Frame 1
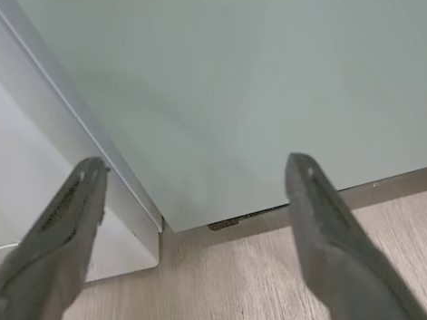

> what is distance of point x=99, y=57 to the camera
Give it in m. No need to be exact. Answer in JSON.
{"answer_m": 0.26}
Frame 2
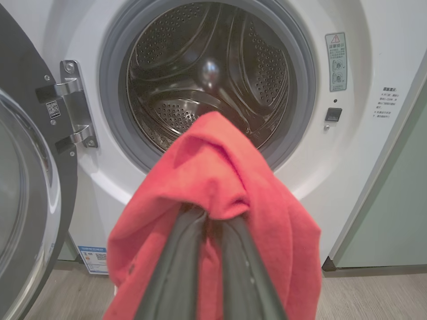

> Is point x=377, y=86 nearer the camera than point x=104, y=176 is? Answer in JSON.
{"answer": true}
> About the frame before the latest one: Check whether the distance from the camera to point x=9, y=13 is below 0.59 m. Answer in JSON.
{"answer": true}
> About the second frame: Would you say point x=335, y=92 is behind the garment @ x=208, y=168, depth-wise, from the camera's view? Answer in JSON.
{"answer": true}
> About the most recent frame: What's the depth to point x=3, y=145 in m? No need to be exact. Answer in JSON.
{"answer_m": 0.23}
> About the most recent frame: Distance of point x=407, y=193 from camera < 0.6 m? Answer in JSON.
{"answer": true}
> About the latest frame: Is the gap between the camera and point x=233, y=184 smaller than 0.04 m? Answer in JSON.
{"answer": false}
